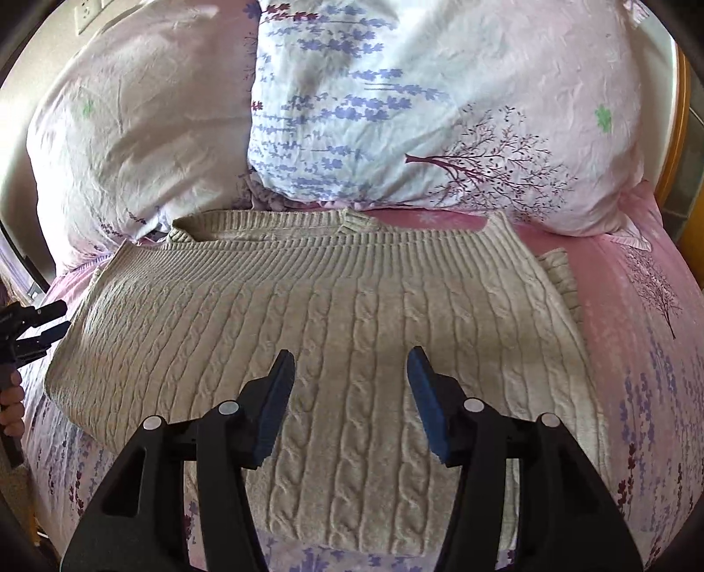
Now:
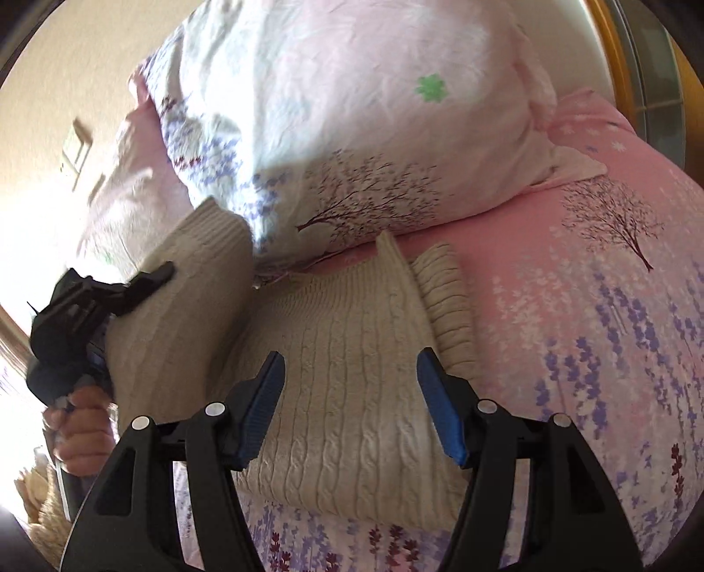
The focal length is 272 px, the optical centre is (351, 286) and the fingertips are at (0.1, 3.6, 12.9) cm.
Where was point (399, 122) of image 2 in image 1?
[575, 124]
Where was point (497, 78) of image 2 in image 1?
[632, 144]
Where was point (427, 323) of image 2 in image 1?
[574, 326]
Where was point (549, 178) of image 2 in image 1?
[614, 234]
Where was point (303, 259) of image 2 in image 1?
[377, 198]
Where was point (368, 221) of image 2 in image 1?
[489, 192]
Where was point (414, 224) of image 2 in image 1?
[523, 217]
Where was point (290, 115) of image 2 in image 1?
[482, 42]
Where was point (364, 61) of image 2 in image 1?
[572, 59]
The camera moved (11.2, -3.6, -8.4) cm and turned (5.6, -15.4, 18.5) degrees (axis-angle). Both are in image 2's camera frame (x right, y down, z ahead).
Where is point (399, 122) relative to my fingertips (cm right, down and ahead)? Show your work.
Same point in image 1: (575, 124)
Lens distortion: too large to triangulate
Depth by eye ≈ 17.6 cm
Right of the camera ≈ 3.6 cm
Down from the camera ≈ -12.4 cm
Offset = (right, down, depth) - fingertips = (3.6, -12.4, 17.6) - (0.1, 3.6, 12.9) = (3.5, -16.0, 4.7) cm
Would the fingertips close on that exact spot? no
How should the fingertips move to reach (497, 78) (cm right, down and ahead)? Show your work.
Same point in image 1: (632, 144)
Lens distortion: too large to triangulate
Depth by eye ≈ 14.9 cm
Right of the camera ≈ 12.0 cm
Down from the camera ≈ -17.1 cm
Offset = (right, down, depth) - fingertips = (12.0, -17.1, 14.9) - (0.1, 3.6, 12.9) = (11.9, -20.7, 2.0) cm
Would the fingertips close on that exact spot? no
